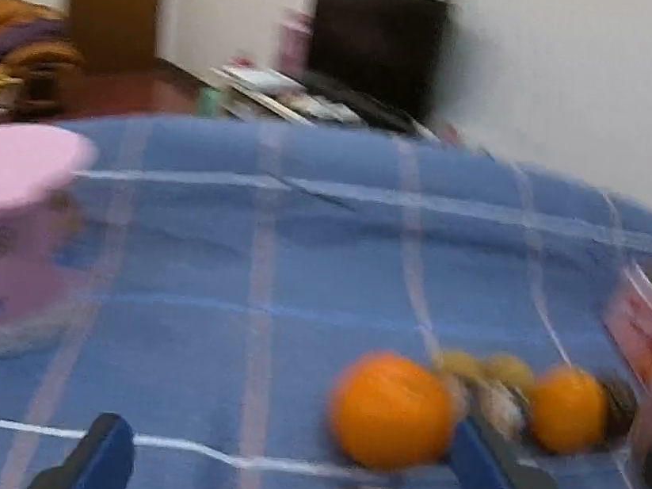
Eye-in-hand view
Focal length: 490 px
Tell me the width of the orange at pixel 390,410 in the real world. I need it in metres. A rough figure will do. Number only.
0.05
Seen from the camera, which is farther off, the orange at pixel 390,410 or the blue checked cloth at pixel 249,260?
blue checked cloth
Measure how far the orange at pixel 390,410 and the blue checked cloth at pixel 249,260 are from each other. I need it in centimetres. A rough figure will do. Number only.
14
